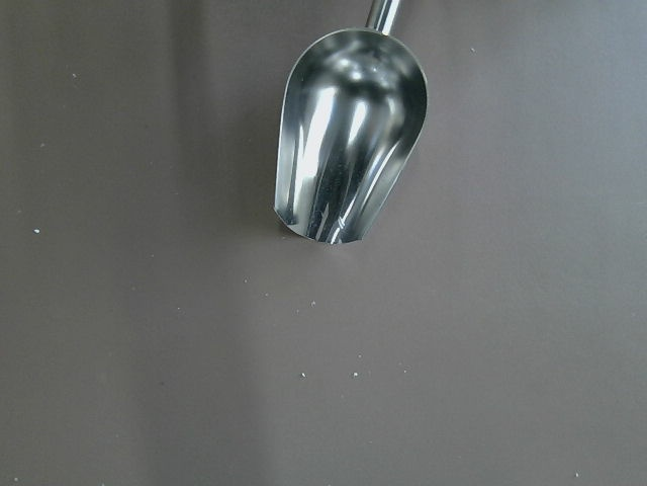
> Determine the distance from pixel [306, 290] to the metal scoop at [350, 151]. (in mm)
Somewhere around 108 millimetres.
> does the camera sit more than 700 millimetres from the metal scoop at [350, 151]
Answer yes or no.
no
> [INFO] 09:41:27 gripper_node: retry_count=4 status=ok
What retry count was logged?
The logged retry count was 4.
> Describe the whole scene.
A shiny, empty scoop lies near the top of the view, with its handle running out of frame at the top. The surface beneath it is a plain, dull grey-brown with a few tiny pale specks scattered across it.
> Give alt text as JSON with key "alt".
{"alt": "A shiny metal scoop on a plain grey-brown surface dotted with small pale specks"}
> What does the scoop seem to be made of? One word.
Metal
